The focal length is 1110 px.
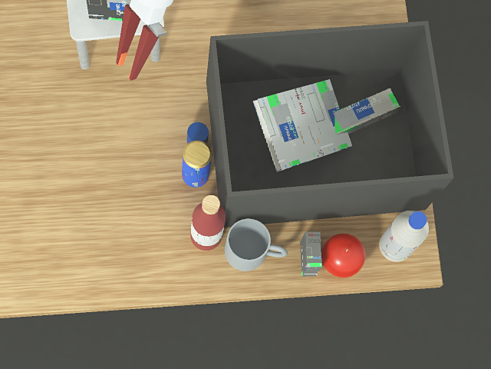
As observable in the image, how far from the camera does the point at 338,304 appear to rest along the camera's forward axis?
9.562ft

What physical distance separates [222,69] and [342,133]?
0.265 metres

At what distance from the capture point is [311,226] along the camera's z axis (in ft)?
7.030

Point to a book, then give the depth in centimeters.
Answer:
[301,124], 210.2 centimeters

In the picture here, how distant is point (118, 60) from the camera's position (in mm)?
1831

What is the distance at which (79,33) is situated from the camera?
2.061 meters

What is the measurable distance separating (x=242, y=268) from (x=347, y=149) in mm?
321

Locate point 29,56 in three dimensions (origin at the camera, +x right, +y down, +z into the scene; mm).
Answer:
(-426, -252, 2199)

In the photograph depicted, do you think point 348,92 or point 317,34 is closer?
point 317,34

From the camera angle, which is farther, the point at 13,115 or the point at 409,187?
the point at 13,115

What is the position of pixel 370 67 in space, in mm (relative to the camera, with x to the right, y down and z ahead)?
(249, -232, 2210)

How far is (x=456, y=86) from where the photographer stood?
10.202 ft

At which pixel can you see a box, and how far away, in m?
[311, 254], 2.040 m

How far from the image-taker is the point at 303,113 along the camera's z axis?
6.929ft

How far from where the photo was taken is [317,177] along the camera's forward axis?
216.8cm

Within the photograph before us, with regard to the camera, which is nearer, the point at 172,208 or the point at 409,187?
the point at 409,187

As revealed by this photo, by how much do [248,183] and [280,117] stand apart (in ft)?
0.524

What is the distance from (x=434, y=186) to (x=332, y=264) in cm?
23.7

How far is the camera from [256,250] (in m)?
2.118
